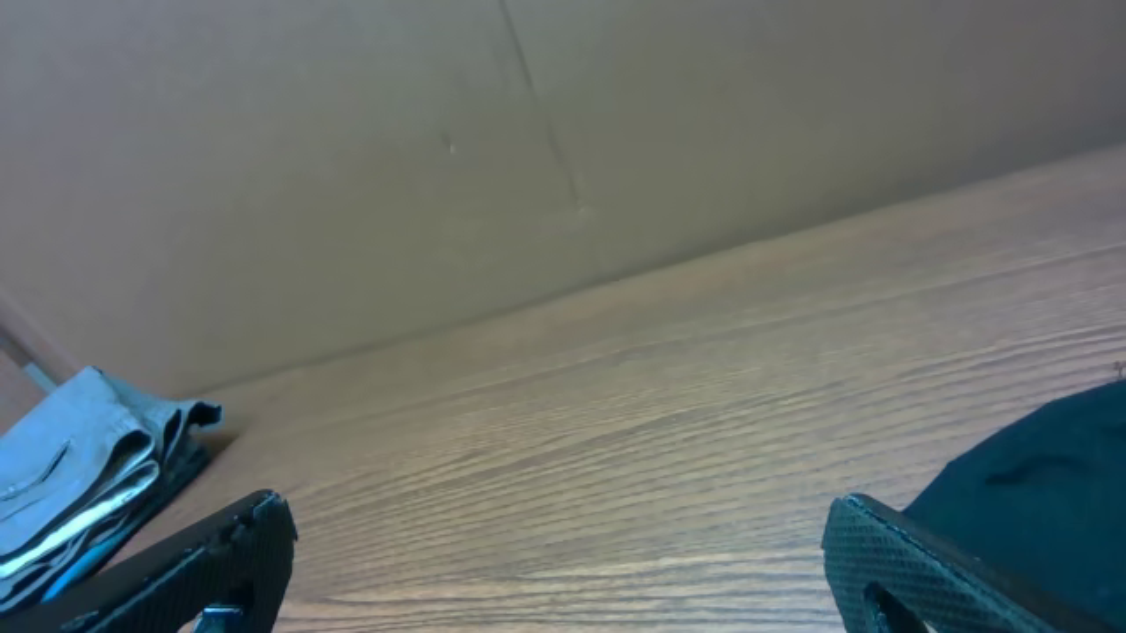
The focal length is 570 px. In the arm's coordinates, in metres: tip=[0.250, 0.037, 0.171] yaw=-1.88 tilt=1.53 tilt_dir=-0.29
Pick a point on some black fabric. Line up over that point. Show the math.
Black fabric: at (1023, 502)
Where the gripper would land: below the picture
Error right in the picture ≈ 0.152 m
Error up in the picture ≈ 0.118 m
Picture right, in the arm's axes = (cos(yaw), sin(yaw)) = (cos(-1.88), sin(-1.88)) = (-0.304, -0.953)
Picture up, in the arm's axes = (-sin(yaw), cos(yaw)) = (0.953, -0.304)
Move = error right × picture right + error up × picture up = 0.152 × (-0.304, -0.953) + 0.118 × (0.953, -0.304) = (0.066, -0.181) m
Target = tip + move = (0.250, 0.037) + (0.066, -0.181) = (0.316, -0.144) m
Length of the move = √(0.066² + (-0.181)²) = 0.193 m
Lined up before moving (within 0.02 m)? 0.193 ≥ 0.02, so no
